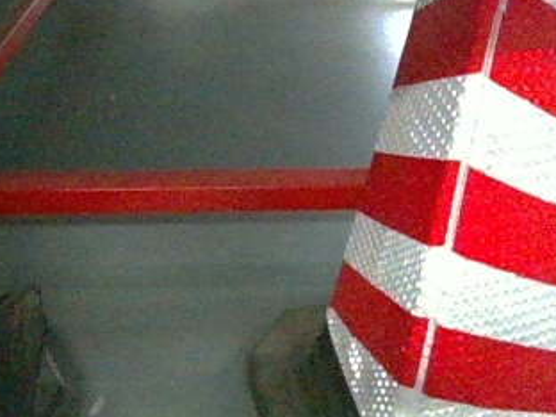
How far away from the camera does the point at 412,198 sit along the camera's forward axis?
0.553 meters

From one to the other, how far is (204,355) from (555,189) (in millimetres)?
474

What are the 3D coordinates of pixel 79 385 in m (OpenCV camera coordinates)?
(-0.220, 0.195, 0.812)

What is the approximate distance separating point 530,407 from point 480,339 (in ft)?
0.312

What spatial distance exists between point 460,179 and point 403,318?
0.438 feet

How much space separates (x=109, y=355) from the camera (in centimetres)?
84.9

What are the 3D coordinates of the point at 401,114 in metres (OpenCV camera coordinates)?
(0.097, -0.075, 0.567)

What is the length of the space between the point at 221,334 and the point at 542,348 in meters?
0.404

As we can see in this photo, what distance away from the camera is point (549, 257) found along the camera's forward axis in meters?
0.544

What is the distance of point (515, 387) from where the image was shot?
59.8cm

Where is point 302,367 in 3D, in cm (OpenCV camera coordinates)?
(2.6, 17.4, 80.6)

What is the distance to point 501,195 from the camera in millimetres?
507

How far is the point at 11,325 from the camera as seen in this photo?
93 millimetres

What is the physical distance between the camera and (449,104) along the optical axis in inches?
19.44

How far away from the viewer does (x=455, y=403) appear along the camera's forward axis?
590 millimetres

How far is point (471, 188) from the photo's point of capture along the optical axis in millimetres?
500
